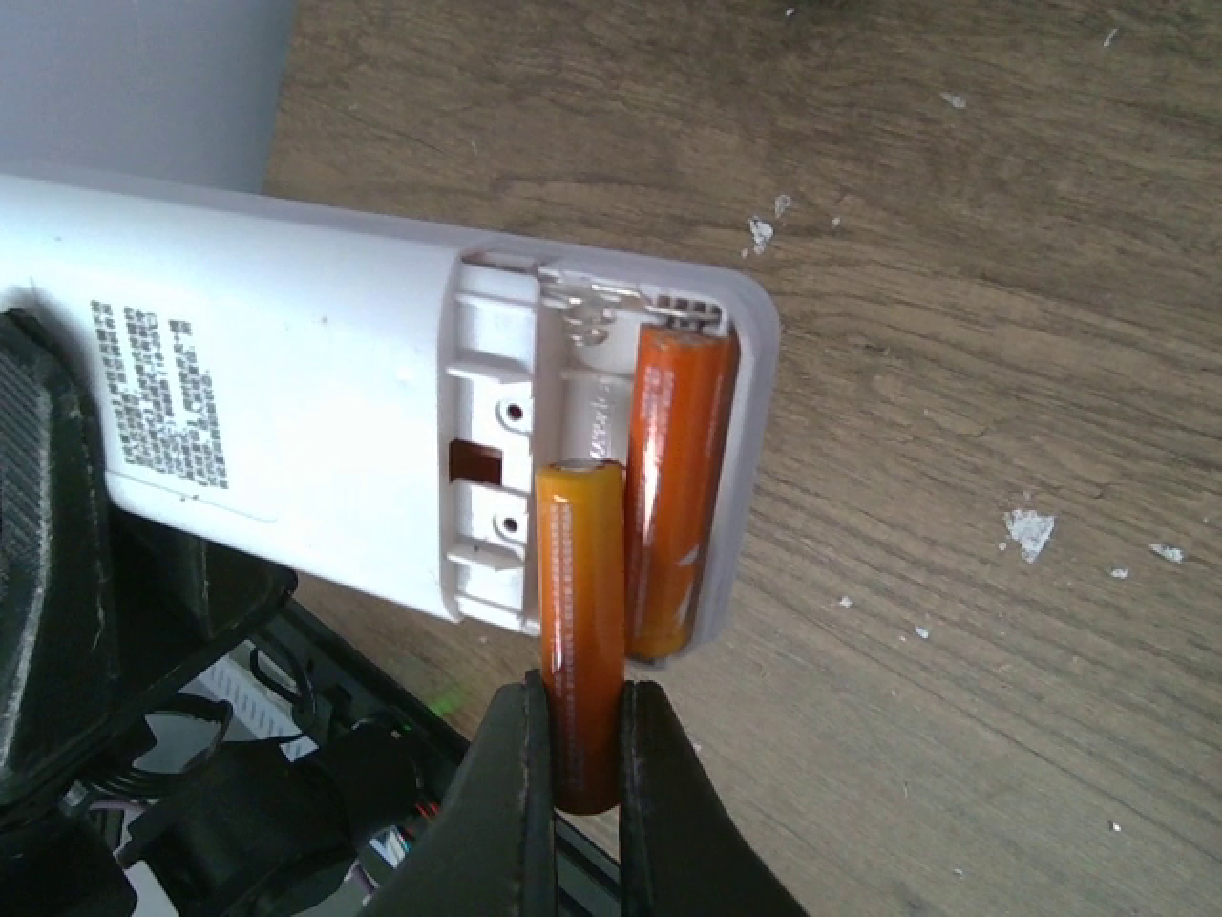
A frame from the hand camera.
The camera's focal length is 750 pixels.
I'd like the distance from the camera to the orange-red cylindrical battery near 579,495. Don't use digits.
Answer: Eight centimetres
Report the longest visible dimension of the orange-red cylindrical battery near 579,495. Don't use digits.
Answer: Four centimetres
